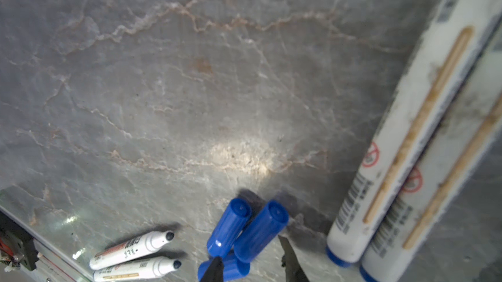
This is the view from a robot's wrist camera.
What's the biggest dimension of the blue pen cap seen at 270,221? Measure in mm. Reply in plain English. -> At its longest, the blue pen cap seen at 270,221 measures roughly 36 mm.
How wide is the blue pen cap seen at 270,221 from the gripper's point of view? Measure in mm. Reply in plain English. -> The breadth of the blue pen cap seen at 270,221 is about 12 mm.
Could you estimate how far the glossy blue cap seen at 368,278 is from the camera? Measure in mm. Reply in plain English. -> The glossy blue cap seen at 368,278 appears at a camera distance of 81 mm.
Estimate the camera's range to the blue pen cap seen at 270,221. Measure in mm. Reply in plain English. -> The z-distance from the camera to the blue pen cap seen at 270,221 is 91 mm.
